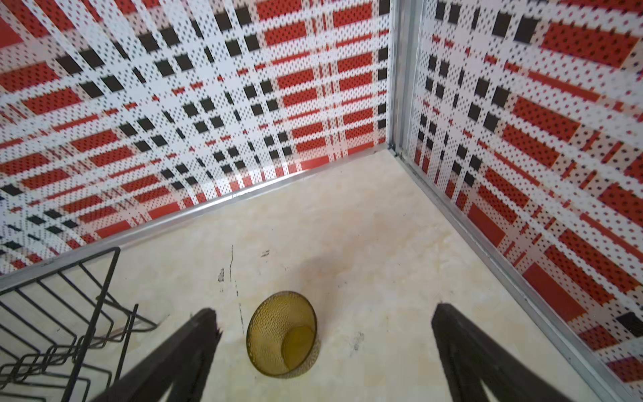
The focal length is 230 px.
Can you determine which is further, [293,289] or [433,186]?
[433,186]

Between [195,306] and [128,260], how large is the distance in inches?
7.63

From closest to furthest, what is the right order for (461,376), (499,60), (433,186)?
(461,376), (499,60), (433,186)

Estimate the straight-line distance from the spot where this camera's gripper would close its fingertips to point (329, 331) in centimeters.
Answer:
22.8

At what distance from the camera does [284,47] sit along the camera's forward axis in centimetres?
37.8

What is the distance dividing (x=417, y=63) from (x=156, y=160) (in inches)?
20.86

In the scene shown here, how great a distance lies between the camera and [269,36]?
1.188ft

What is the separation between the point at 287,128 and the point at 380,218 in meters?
0.260

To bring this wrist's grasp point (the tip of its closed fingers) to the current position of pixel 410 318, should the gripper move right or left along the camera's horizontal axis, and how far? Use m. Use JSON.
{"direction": "right", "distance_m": 0.109}

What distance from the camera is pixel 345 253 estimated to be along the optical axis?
0.359 m

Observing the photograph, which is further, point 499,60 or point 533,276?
point 533,276

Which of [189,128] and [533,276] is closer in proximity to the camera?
[533,276]

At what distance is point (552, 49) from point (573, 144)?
9.1cm

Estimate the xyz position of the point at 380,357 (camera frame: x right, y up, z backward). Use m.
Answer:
(0.064, -0.178, -0.265)

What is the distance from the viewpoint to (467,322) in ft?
0.268

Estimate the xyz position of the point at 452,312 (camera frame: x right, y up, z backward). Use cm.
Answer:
(4.8, -4.1, -8.6)

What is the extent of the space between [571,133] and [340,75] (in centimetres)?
34.0

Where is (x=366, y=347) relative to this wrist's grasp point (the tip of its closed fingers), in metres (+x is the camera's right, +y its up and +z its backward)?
(0.051, -0.122, -0.179)

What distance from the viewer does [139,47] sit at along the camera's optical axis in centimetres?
32.5

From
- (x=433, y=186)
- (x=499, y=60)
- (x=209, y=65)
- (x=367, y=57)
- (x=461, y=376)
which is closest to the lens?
(x=461, y=376)

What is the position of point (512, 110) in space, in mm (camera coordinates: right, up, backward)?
(230, 99, -277)

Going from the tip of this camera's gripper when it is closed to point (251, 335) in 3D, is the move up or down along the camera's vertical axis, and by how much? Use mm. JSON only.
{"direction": "down", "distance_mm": 85}

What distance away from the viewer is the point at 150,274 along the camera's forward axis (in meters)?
0.395

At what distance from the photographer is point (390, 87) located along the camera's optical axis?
0.470m

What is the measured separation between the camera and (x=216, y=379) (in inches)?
11.01

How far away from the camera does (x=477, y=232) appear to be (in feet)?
1.303

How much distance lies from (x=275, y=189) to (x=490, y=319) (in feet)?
1.318
